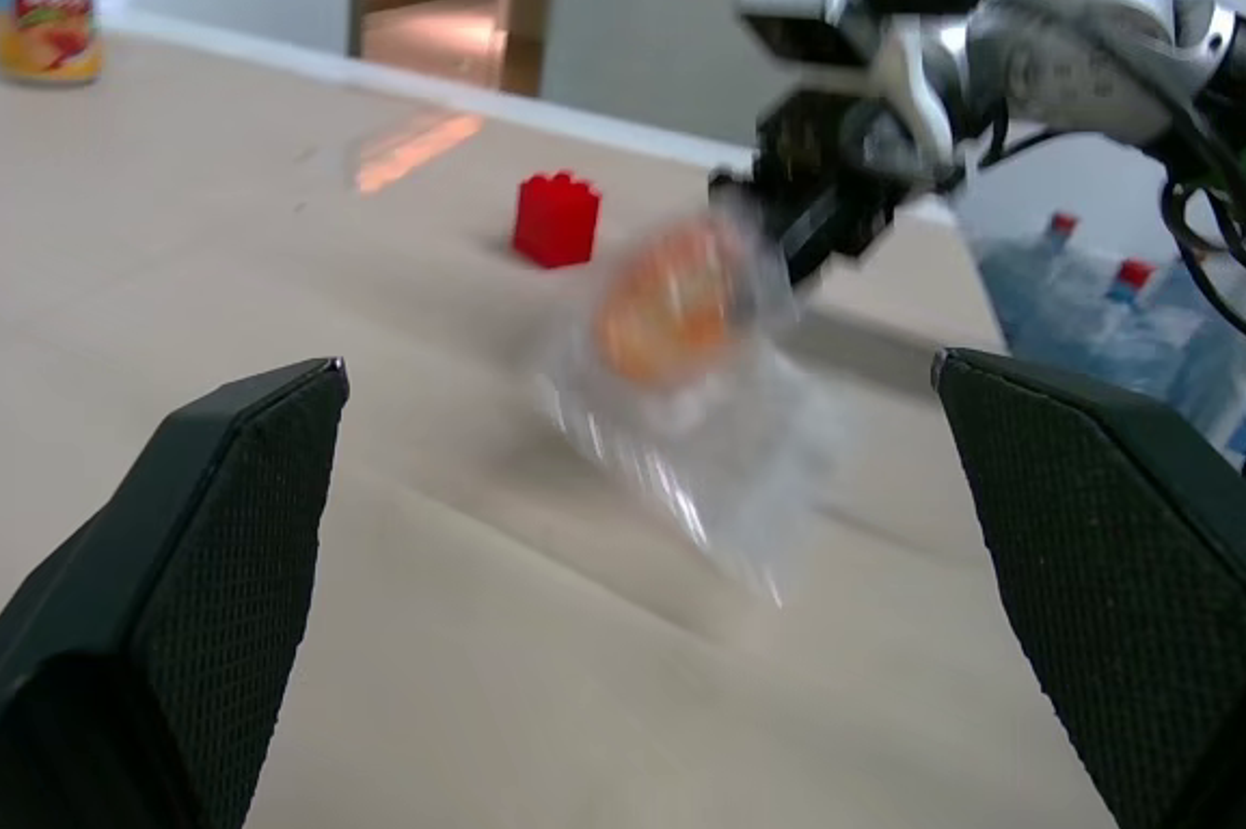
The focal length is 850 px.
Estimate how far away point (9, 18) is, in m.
0.55
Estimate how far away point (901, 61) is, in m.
0.27
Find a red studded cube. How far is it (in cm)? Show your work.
Position in the image: (556, 219)
Opposite edges: (549, 269), (563, 172)
Size in pixels = √((563 - 549)² + (269 - 172)²) = 98 px
Actual size ≈ 4.9 cm
Depth = focal length · actual size / size in pixels = 850 · 4.9 / 98 = 42.5 cm
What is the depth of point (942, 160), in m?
0.28
